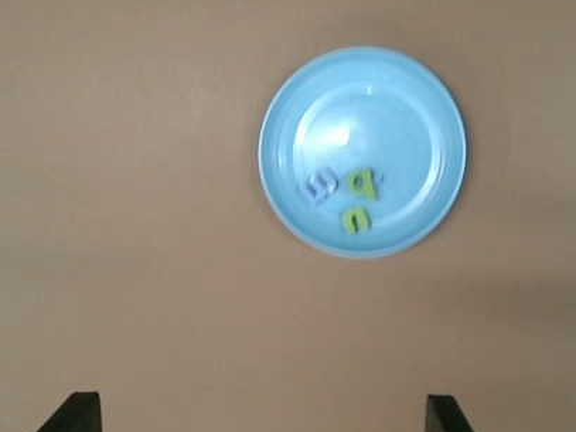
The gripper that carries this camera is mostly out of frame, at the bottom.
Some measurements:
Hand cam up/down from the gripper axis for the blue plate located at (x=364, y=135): Up
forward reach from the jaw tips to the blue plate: 393 mm
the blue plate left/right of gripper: Right
